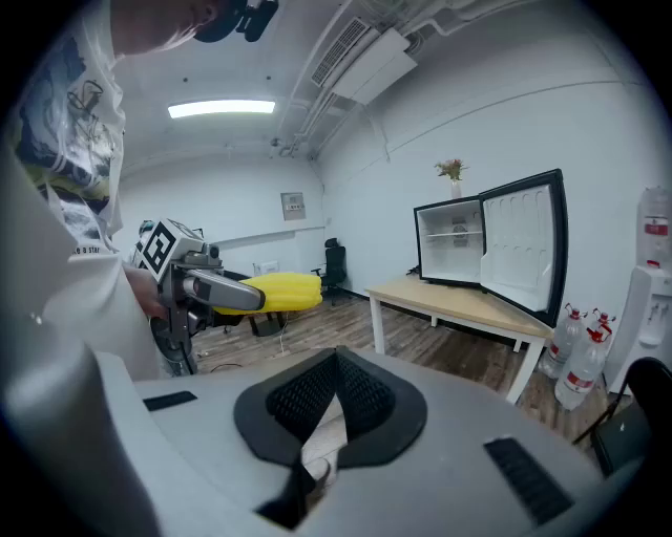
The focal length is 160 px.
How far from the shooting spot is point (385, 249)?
210.0 centimetres

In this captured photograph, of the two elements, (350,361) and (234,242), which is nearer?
(350,361)

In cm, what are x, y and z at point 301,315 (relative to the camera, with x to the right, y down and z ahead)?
(-56.7, 73.7, 247.2)

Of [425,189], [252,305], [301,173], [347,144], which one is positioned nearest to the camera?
[252,305]

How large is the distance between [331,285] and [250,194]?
7.373 feet

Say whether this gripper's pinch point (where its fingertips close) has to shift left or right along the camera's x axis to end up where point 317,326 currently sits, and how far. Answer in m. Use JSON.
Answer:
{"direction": "left", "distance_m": 0.254}

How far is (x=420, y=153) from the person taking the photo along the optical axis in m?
1.34

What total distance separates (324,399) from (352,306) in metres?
2.53

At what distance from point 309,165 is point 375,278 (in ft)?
8.76

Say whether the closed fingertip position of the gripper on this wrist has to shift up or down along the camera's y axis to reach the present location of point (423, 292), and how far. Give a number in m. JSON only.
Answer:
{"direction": "down", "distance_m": 0.071}

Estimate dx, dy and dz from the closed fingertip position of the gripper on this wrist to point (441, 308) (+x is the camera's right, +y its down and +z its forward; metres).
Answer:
(0.456, 0.116, 0.494)

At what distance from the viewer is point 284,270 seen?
2907 mm

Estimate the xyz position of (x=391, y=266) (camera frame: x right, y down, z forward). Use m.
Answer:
(0.734, -0.036, 2.092)

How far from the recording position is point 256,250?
2.63m

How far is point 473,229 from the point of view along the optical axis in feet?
2.52

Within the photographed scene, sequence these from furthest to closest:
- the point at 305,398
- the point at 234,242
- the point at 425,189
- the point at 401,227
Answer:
the point at 234,242 → the point at 401,227 → the point at 425,189 → the point at 305,398

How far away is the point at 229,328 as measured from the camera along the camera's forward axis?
218.9 cm

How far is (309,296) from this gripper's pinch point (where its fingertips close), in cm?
7.7

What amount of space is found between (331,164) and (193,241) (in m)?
3.15

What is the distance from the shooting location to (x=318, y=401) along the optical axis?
0.272ft

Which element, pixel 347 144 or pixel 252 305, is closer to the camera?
pixel 252 305

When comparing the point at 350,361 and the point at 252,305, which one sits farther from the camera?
the point at 252,305

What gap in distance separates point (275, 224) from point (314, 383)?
119.00 inches

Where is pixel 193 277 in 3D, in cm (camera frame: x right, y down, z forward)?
(-16.0, 0.9, 14.2)

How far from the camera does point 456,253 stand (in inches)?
35.00

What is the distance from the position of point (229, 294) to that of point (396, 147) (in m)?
2.19

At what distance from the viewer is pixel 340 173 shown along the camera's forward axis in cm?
251.2
